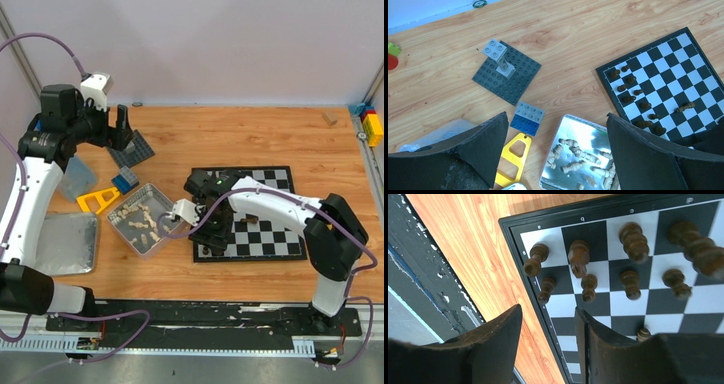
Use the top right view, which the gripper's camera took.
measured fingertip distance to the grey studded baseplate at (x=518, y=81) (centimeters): 30.9
